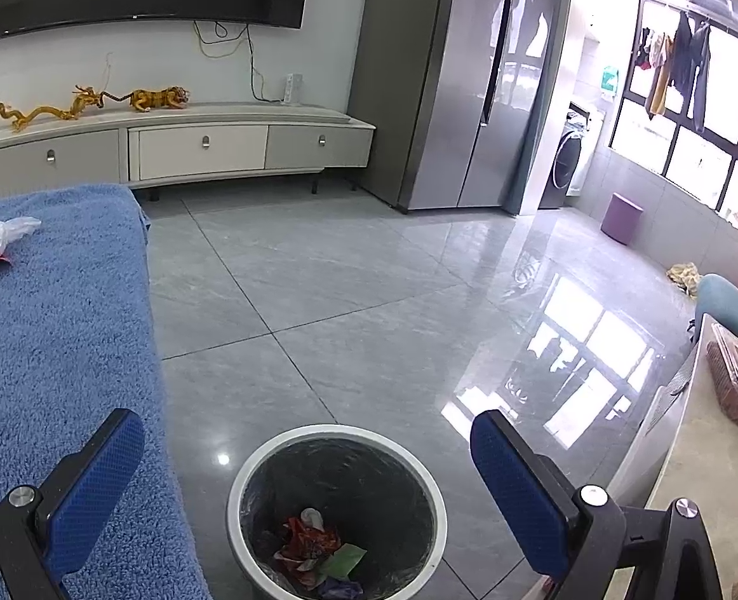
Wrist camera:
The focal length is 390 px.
Input: I wonder if the surface at [469, 577] is further away from the camera than the surface at [24, 166]. Answer yes or no.
Output: no
Input: Tell me the distance between the camera and the surface at [509, 0]. A rough figure will do.
Output: 146 cm
Input: How far does the surface at [166, 288] lie from the point of view of this shot? A rough figure will do.
Output: 104 cm
Input: camera to the surface at [175, 332] longer than camera to the surface at [137, 583]? Answer yes or no.
Output: yes
Input: Report the depth value at the surface at [325, 561]. A rough figure will do.
Output: 47 cm
